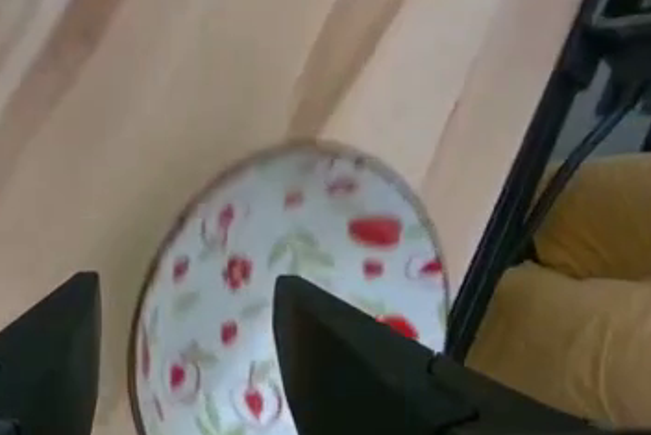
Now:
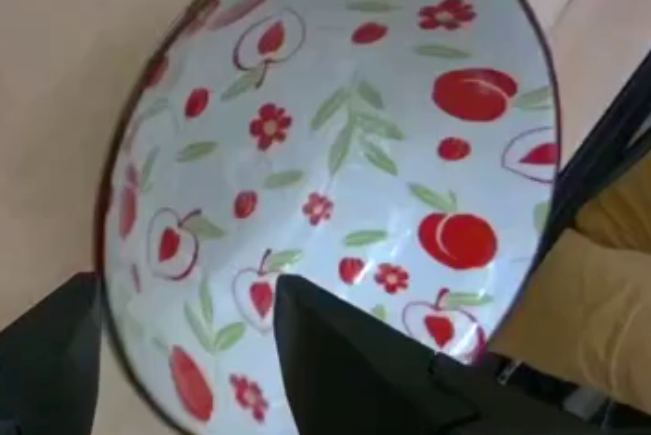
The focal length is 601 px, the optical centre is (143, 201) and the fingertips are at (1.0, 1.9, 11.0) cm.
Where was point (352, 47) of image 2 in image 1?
[285, 210]
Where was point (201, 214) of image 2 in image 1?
[198, 346]
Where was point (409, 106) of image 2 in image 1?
[334, 242]
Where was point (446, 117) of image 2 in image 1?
[362, 247]
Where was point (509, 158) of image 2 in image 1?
[411, 271]
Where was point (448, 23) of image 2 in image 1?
[345, 190]
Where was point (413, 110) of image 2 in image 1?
[337, 244]
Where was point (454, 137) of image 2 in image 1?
[370, 261]
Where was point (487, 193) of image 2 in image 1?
[403, 297]
